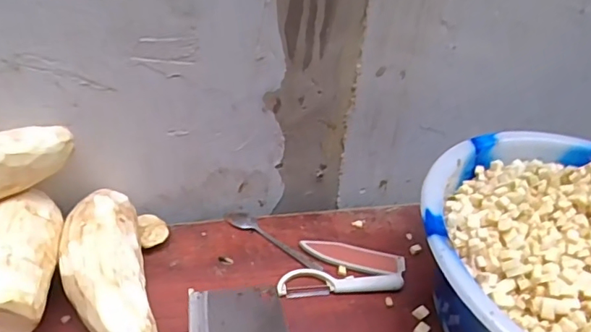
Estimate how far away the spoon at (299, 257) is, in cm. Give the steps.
Opposite edges: (227, 214), (323, 269)
True span across the line of sight ≈ 12.9 cm
Apparent span = √((323 − 227)² + (269 − 214)²) = 111 px
Focal length ≈ 520 px
Depth = focal length × true span ÷ apparent span = 520 × 12.9 ÷ 111 = 60.4 cm
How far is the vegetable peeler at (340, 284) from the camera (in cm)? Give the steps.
Opposite edges: (276, 284), (403, 278)
True span across the line of sight ≈ 13.8 cm
Apparent span = √((403 − 276)² + (284 − 278)²) = 127 px
Depth = focal length × true span ÷ apparent span = 520 × 13.8 ÷ 127 = 56.5 cm
